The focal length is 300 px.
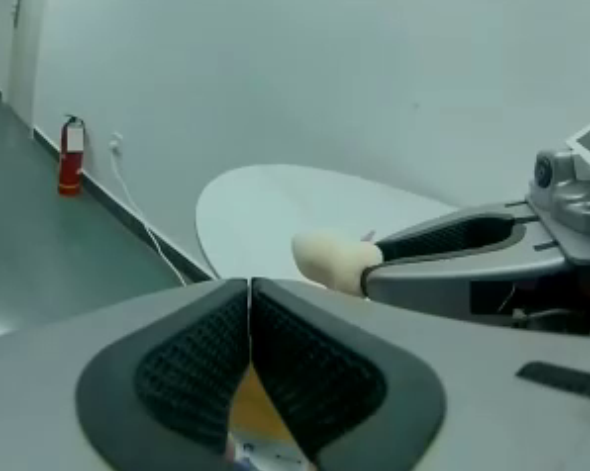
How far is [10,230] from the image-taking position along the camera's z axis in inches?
44.33

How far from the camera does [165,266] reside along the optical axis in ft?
4.562

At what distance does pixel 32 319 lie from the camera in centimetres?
90.1

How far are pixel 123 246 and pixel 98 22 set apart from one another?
1.234 meters

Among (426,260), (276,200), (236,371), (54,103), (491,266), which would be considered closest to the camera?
(236,371)

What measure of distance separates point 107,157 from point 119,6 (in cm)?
81.4

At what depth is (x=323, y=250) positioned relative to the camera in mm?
187

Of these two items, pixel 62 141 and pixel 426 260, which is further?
pixel 62 141

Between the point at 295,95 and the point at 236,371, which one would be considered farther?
the point at 295,95

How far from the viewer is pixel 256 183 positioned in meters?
0.575

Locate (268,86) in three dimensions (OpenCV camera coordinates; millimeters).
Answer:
(-78, -476, 881)

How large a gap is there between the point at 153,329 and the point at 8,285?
1.396 m

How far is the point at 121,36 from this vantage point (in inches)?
42.21

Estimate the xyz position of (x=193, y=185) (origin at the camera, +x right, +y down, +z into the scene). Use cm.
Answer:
(-41.2, -19.2, 117.0)

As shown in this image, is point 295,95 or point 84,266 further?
point 84,266

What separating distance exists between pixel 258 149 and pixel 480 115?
0.678 meters

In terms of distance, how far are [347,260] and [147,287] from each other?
1278 millimetres

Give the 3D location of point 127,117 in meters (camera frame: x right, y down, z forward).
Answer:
(-0.806, -0.529, 1.222)

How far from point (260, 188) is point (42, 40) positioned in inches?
93.28

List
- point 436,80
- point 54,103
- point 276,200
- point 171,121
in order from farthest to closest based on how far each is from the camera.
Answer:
point 54,103
point 171,121
point 436,80
point 276,200

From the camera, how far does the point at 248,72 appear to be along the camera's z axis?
889 millimetres

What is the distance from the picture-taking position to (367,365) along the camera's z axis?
70mm

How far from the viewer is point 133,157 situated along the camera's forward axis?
1288 millimetres
